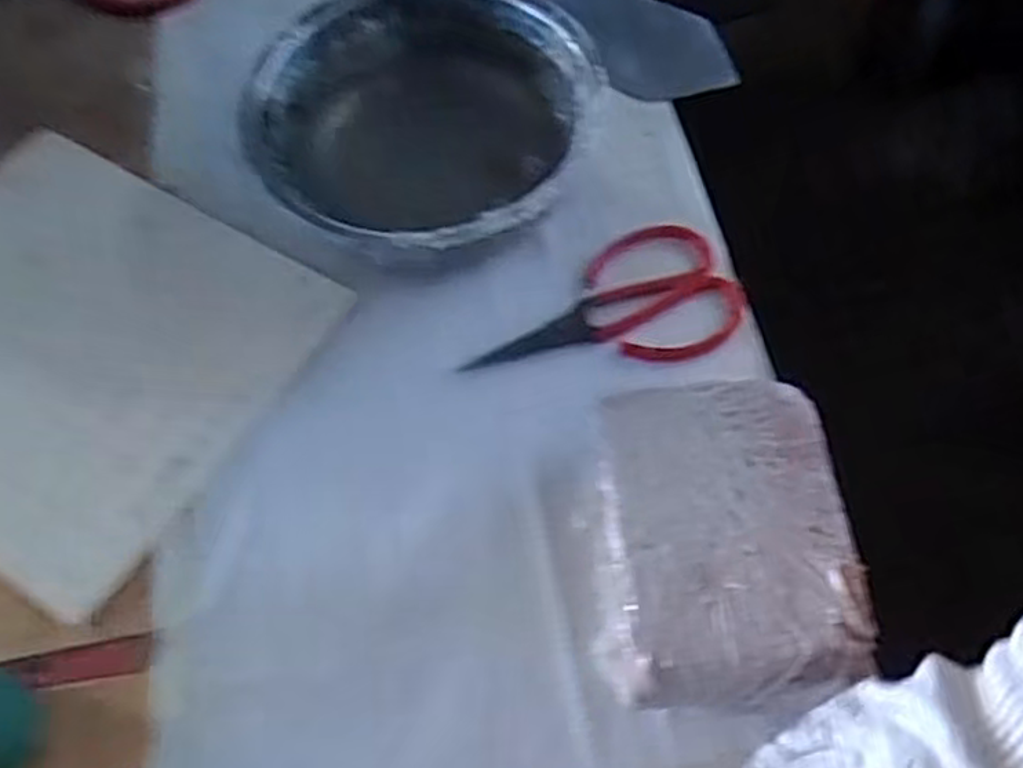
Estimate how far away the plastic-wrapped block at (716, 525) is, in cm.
45.6
